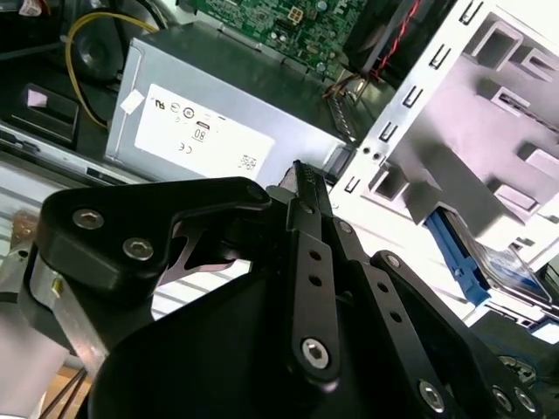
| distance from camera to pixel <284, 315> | 71 millimeters |
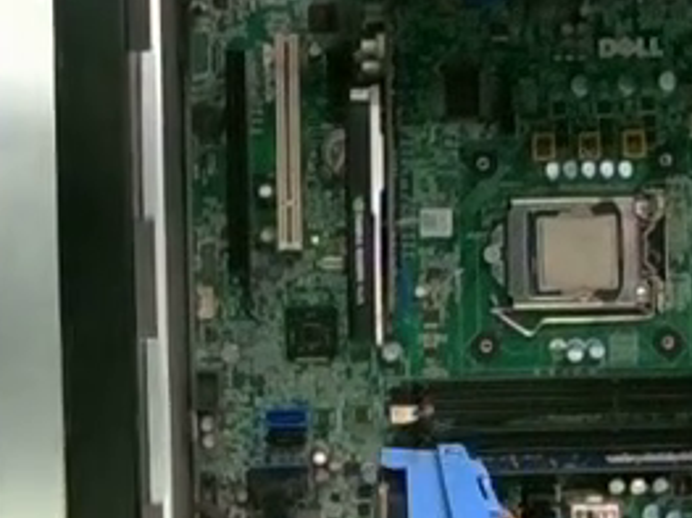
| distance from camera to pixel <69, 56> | 274 millimeters |
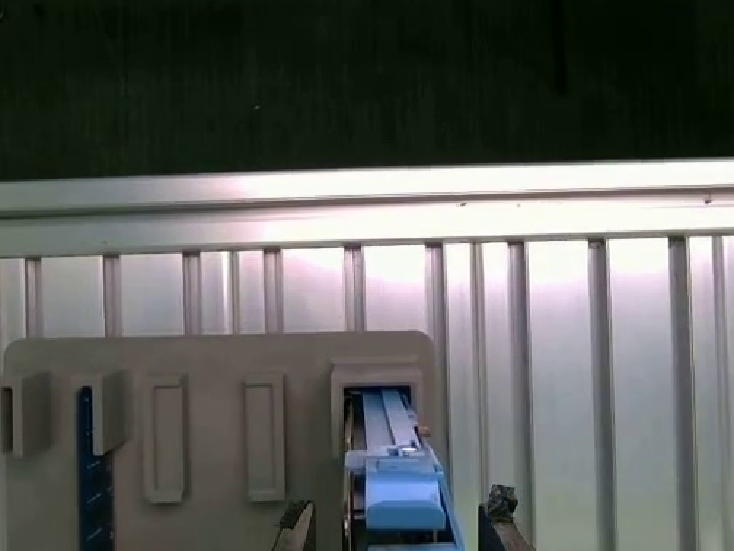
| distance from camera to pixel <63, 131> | 1101 millimeters |
